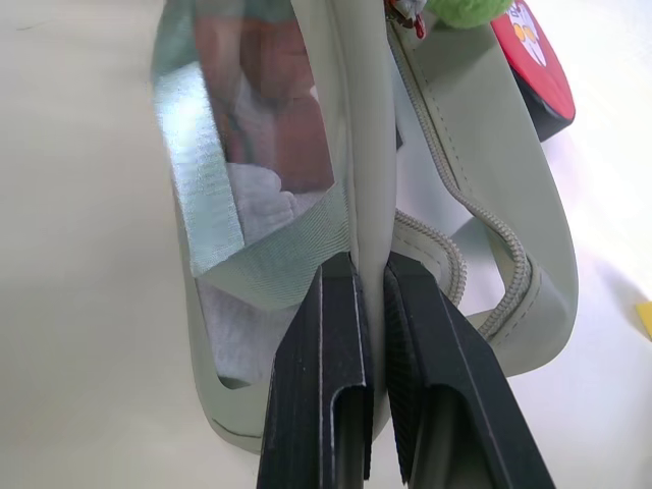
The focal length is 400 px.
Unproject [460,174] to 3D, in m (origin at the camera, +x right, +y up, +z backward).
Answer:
(0.049, 0.024, -0.139)

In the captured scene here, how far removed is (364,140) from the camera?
0.082 m

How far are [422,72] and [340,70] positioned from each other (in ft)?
0.279

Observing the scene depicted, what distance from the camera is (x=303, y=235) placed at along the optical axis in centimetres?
11.2

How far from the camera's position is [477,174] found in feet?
0.452

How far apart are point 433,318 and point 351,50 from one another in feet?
0.182

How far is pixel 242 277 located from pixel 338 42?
0.246 ft

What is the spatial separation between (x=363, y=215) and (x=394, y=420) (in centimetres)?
3.9

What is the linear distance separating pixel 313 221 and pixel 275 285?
0.027 m

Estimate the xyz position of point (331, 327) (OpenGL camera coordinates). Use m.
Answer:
(0.002, -0.013, -0.064)

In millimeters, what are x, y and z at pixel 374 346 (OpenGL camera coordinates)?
(10, -19, -75)

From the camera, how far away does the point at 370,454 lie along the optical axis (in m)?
0.066

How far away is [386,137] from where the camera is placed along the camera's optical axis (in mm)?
83

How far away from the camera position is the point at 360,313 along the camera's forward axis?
6.7 centimetres

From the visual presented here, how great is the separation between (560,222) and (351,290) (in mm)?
102

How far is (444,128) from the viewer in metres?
0.148

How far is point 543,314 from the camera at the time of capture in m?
0.094

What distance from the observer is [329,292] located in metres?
0.070
